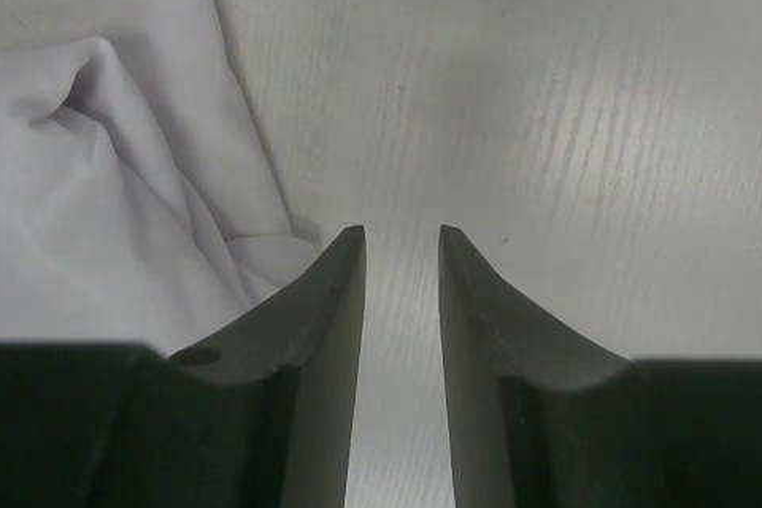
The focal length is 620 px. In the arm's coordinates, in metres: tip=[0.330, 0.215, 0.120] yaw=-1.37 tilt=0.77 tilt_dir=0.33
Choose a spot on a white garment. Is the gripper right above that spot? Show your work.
White garment: pixel (84, 186)
Spot straight below the gripper: (436, 178)
Offset right in the image ≈ -0.127 m
Offset up in the image ≈ 0.002 m
Image right, in the arm's axes = (cos(yaw), sin(yaw)) = (cos(-1.37), sin(-1.37)) = (0.199, -0.980)
Image up, in the arm's axes = (-sin(yaw), cos(yaw)) = (0.980, 0.199)
Move = offset right * image right + offset up * image up = -0.127 * (0.199, -0.980) + 0.002 * (0.980, 0.199) = (-0.023, 0.125) m
New position = tip + move = (0.330, 0.215) + (-0.023, 0.125) = (0.307, 0.340) m
Length of the move = sqrt((-0.023)^2 + 0.125^2) = 0.127 m
Lined up (within 0.02 m)? 0.127 >= 0.02, so no
